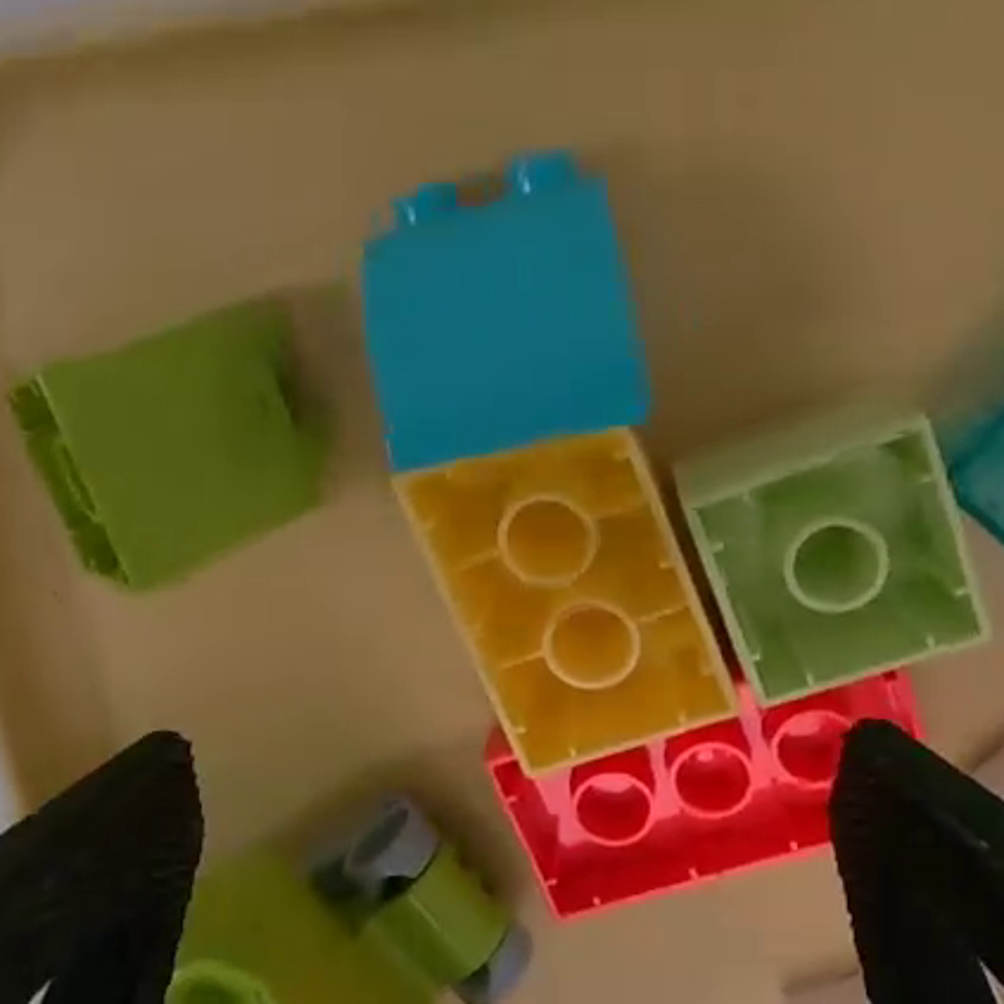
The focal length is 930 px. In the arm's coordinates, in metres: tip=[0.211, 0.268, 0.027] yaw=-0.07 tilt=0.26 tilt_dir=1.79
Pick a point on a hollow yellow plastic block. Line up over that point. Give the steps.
Hollow yellow plastic block: pixel (539, 537)
Going straight down, the gripper lands at: (538, 625)
Gap right in the image ≈ 0.000 m
Gap up in the image ≈ 0.013 m
Image right, in the arm's axes = (cos(yaw), sin(yaw)) = (cos(-0.07), sin(-0.07)) = (0.998, -0.070)
Image up, in the arm's axes = (-sin(yaw), cos(yaw)) = (0.070, 0.998)
Move = gap right * image right + gap up * image up = 0.000 * (0.998, -0.070) + 0.013 * (0.070, 0.998) = (0.001, 0.013) m
Goal = tip + move = (0.211, 0.268) + (0.001, 0.013) = (0.212, 0.281) m
Length of the move = sqrt(0.001^2 + 0.013^2) = 0.013 m
Already lined up (within 0.02 m)? 0.013 < 0.02, so yes
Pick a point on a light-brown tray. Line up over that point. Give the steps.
Light-brown tray: pixel (212, 77)
Going straight down, the gripper lands at: (538, 625)
Gap right in the image ≈ -0.050 m
Gap up in the image ≈ 0.079 m
Image right, in the arm's axes = (cos(yaw), sin(yaw)) = (cos(-0.07), sin(-0.07)) = (0.998, -0.070)
Image up, in the arm's axes = (-sin(yaw), cos(yaw)) = (0.070, 0.998)
Move = gap right * image right + gap up * image up = -0.050 * (0.998, -0.070) + 0.079 * (0.070, 0.998) = (-0.044, 0.082) m
Goal = tip + move = (0.211, 0.268) + (-0.044, 0.082) = (0.167, 0.350) m
Length of the move = sqrt((-0.044)^2 + 0.082^2) = 0.093 m
Already lined up (within 0.02 m)? 0.093 >= 0.02, so no
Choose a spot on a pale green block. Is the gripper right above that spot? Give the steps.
Pale green block: pixel (772, 523)
Going straight down, the gripper lands at: (538, 625)
Gap right in the image ≈ 0.033 m
Gap up in the image ≈ 0.014 m
Image right, in the arm's axes = (cos(yaw), sin(yaw)) = (cos(-0.07), sin(-0.07)) = (0.998, -0.070)
Image up, in the arm's axes = (-sin(yaw), cos(yaw)) = (0.070, 0.998)
Move = gap right * image right + gap up * image up = 0.033 * (0.998, -0.070) + 0.014 * (0.070, 0.998) = (0.034, 0.012) m
Goal = tip + move = (0.211, 0.268) + (0.034, 0.012) = (0.245, 0.280) m
Length of the move = sqrt(0.034^2 + 0.012^2) = 0.036 m
Lined up (within 0.02 m)? 0.036 >= 0.02, so no
